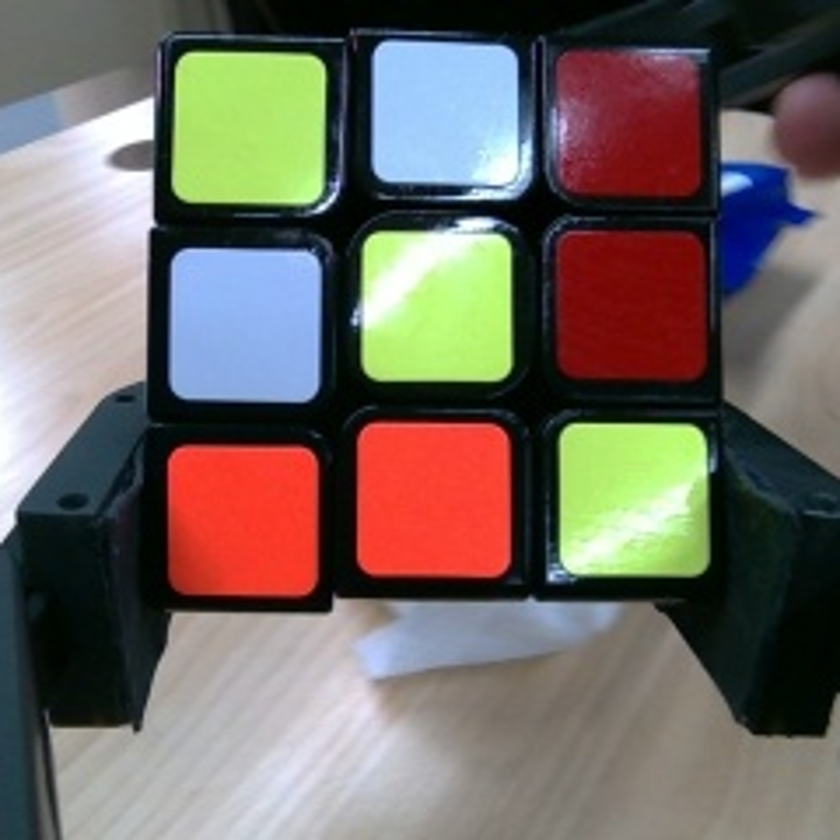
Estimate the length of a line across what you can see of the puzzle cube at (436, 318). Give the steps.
Real size ≈ 6.1 cm
Edges: (152, 323), (715, 314)
Size in pixels = √((715 − 152)² + (323 − 314)²) = 563 px
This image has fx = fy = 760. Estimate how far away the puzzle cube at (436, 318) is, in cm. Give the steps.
Depth = focal length × real size / size in pixels = 760 × 6.1 / 563 = 8.2 cm
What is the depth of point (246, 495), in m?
0.082
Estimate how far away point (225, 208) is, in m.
0.082
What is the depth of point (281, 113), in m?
0.082
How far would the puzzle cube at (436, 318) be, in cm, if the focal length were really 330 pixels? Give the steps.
Depth = focal length × real size / size in pixels = 330 × 6.1 / 563 = 3.6 cm
